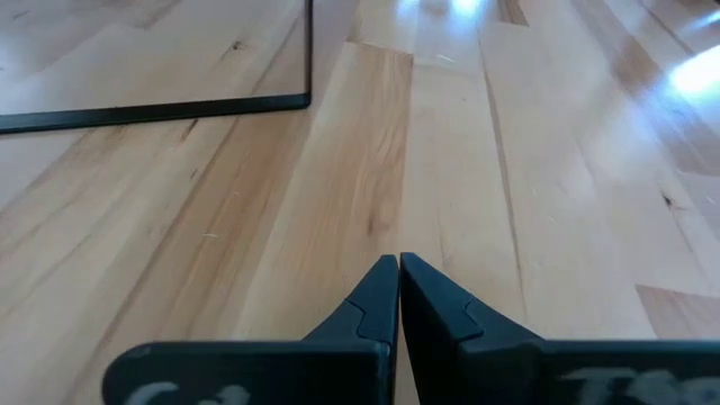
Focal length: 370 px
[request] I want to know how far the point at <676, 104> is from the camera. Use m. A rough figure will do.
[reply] Around 0.23 m.
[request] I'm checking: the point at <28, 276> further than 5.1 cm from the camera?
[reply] Yes.
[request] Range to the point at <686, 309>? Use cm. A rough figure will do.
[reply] Around 13 cm.
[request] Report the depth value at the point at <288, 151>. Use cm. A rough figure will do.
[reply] Around 16 cm.
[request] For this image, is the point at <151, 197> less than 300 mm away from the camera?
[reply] Yes.
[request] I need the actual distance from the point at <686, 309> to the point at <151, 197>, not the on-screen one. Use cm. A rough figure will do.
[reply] Around 19 cm.
